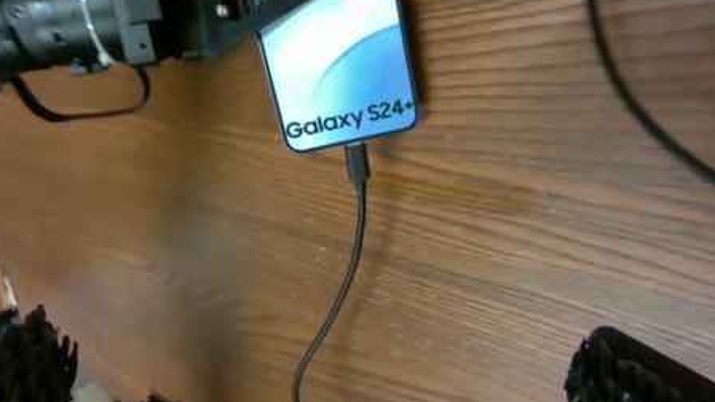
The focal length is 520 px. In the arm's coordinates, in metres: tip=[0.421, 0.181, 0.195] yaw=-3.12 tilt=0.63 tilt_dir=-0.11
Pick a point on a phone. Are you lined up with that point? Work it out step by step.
Phone: pixel (335, 45)
Where the gripper would land if lowered vertically: (581, 120)
Error right in the image ≈ -0.114 m
Error up in the image ≈ 0.030 m
Image right, in the arm's axes = (cos(yaw), sin(yaw)) = (cos(-3.12), sin(-3.12)) = (-1.000, -0.022)
Image up, in the arm's axes = (-sin(yaw), cos(yaw)) = (0.022, -1.000)
Move = error right * image right + error up * image up = -0.114 * (-1.000, -0.022) + 0.030 * (0.022, -1.000) = (0.115, -0.027) m
Target = tip + move = (0.421, 0.181) + (0.115, -0.027) = (0.536, 0.154) m
Length of the move = sqrt(0.115^2 + (-0.027)^2) = 0.118 m
Lined up (within 0.02 m)? 0.118 >= 0.02, so no
